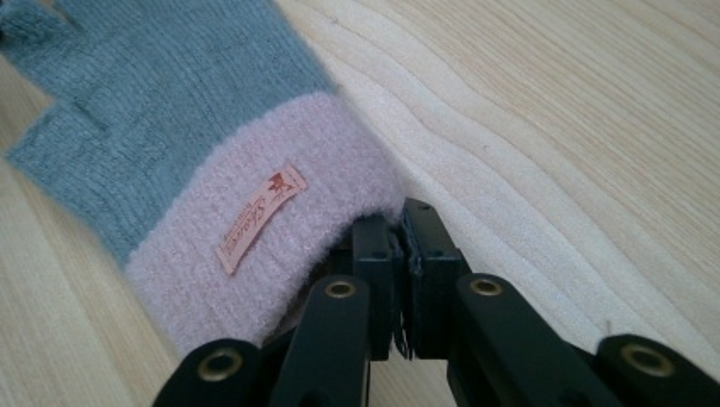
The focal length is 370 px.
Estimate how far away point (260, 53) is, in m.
0.15
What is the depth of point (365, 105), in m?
0.15
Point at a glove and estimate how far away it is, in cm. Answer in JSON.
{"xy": [196, 107], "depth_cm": 13.7}
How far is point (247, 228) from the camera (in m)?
0.10
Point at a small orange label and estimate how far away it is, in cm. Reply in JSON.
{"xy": [286, 183], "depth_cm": 11.8}
